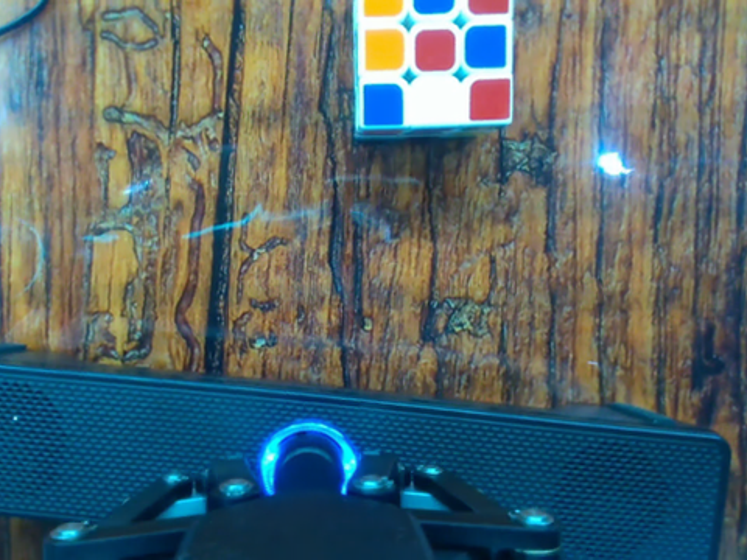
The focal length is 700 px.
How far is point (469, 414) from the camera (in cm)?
27.0
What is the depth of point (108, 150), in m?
0.316
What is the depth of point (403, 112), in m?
0.254
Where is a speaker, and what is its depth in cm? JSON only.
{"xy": [39, 434], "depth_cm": 27.1}
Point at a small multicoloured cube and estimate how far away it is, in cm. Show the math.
Position in the image: (433, 44)
Endpoints: (357, 68), (512, 68)
Span in the image = 512 − 357 = 155 px
True span ≈ 5.5 cm
Distance from the camera = focal length × true span / span in the image = 700 × 5.5 / 155 = 24.8 cm
